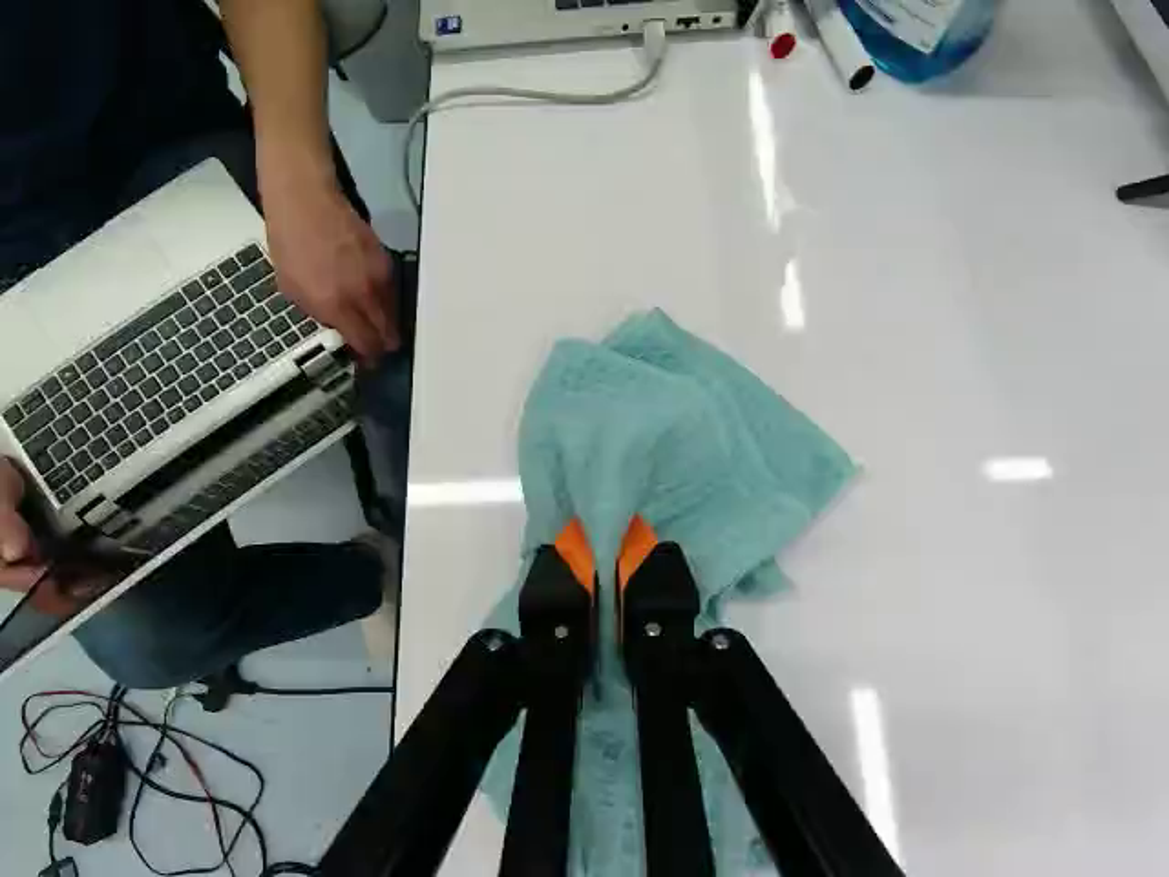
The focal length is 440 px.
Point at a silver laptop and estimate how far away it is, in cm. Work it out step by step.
Position in the image: (452, 26)
Edge pixels: (421, 25), (735, 25)
Apparent size = 735 - 421 = 314 px
Physical size ≈ 21.9 cm
Depth = focal length × physical size / apparent size = 440 × 21.9 / 314 = 30.7 cm
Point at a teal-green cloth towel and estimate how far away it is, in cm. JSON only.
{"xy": [647, 424], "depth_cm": 16.8}
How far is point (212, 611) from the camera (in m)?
0.43
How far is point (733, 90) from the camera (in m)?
0.29
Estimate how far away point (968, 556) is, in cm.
21.2
